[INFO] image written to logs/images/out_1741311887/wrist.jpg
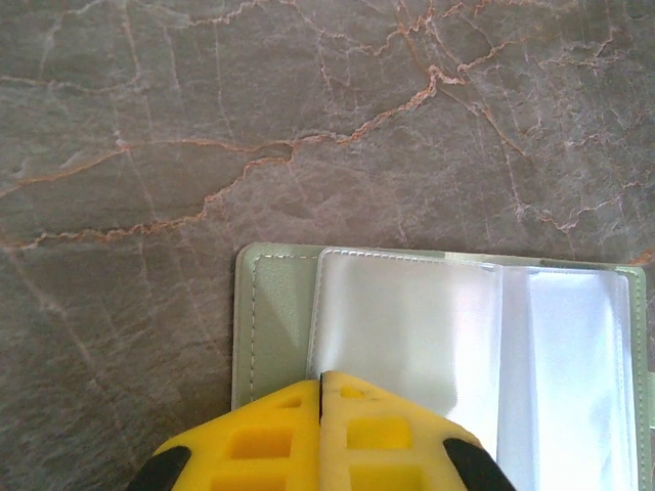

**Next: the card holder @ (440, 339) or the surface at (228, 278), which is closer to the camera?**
The surface at (228, 278)

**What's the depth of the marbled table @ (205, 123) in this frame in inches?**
Around 3.5 inches

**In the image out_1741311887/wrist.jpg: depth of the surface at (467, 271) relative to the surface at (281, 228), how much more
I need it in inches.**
Around 0.9 inches

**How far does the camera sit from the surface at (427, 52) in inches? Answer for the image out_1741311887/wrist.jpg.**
Around 4.7 inches

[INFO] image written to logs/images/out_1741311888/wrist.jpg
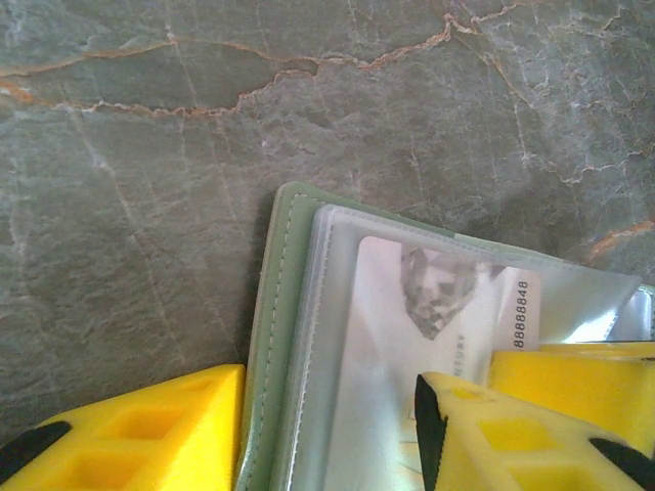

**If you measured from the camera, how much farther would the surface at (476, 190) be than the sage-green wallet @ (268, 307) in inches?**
Around 1.5 inches

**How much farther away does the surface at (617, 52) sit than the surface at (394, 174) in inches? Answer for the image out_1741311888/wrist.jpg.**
Around 2.2 inches

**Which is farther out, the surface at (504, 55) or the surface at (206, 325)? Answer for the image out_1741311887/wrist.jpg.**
The surface at (504, 55)

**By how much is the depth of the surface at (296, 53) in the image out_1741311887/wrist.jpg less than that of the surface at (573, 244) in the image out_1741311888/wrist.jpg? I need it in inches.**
2.1 inches

